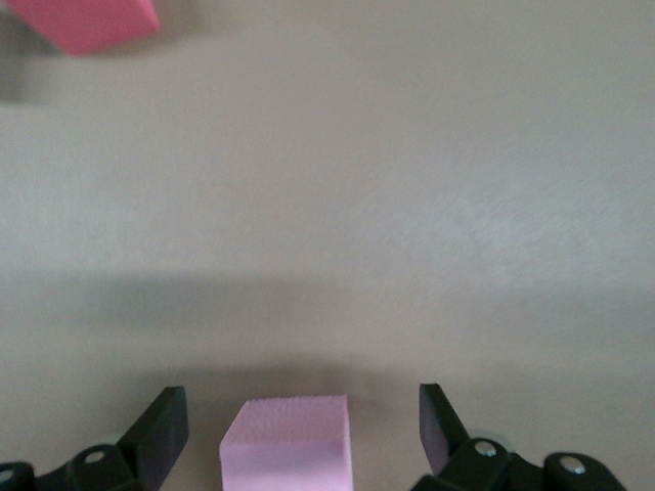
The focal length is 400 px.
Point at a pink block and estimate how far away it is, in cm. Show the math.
Pixel: (282, 444)
Edge pixels: (221, 443), (349, 443)
Apparent size = 349 − 221 = 128 px
True size ≈ 5.8 cm
Distance = focal length × true size ÷ apparent size = 400 × 5.8 ÷ 128 = 18.1 cm
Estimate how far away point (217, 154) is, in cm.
24.6
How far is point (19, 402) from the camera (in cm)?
24.1
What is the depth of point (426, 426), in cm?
14.0
